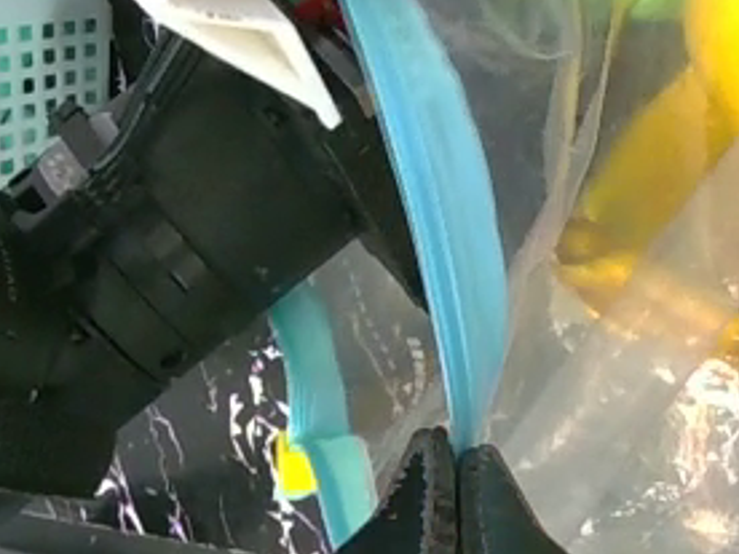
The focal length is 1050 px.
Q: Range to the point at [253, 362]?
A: About 49.0 cm.
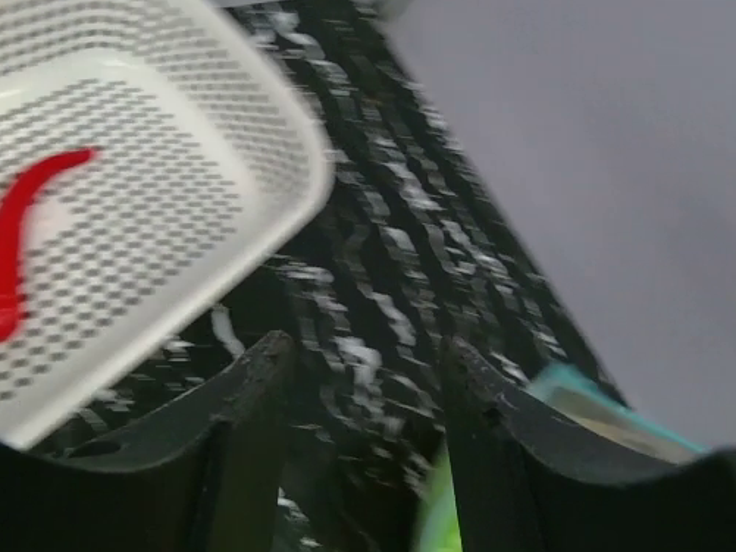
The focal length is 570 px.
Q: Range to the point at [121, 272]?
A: About 41.2 cm.
